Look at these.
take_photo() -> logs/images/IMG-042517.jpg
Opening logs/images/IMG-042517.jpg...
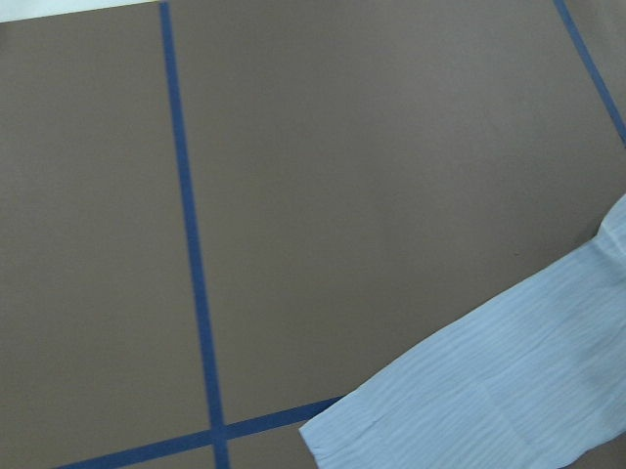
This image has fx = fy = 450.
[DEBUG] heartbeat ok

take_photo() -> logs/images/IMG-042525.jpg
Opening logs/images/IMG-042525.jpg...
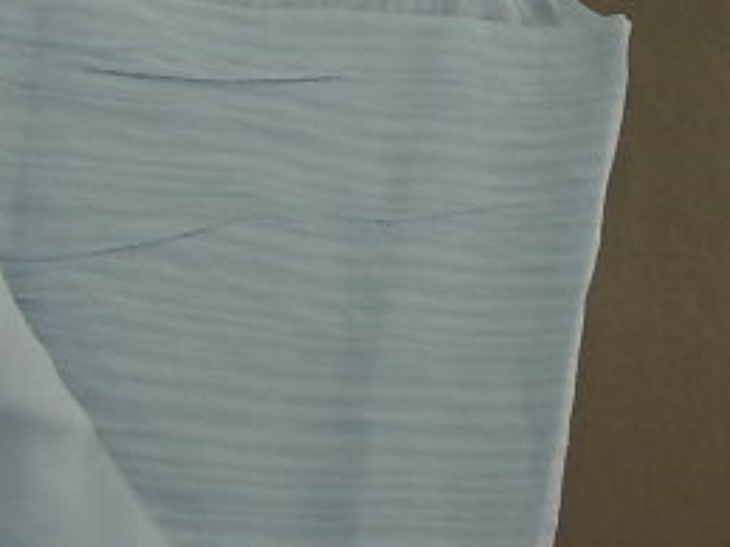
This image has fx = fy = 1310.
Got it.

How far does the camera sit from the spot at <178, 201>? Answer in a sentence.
The camera is 11.3 in from the spot at <178, 201>.
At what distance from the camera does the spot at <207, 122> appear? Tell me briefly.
11.6 in from the camera.
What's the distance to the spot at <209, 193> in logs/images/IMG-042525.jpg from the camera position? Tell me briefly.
About 11.5 in from the camera.
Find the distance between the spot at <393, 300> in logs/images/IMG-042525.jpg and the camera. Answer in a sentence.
The spot at <393, 300> in logs/images/IMG-042525.jpg sits about 12.5 in away.
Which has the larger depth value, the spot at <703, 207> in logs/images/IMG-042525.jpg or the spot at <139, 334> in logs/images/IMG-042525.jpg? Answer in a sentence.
The spot at <703, 207> in logs/images/IMG-042525.jpg is deeper.
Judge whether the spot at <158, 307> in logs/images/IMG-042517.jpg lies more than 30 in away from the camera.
No.
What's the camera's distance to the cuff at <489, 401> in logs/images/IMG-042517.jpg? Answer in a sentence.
I'd estimate 13.1 in.
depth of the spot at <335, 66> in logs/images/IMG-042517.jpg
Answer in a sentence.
It's 16.6 in away.
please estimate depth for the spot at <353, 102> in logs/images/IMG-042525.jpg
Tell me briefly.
Somewhere near 12.6 in.
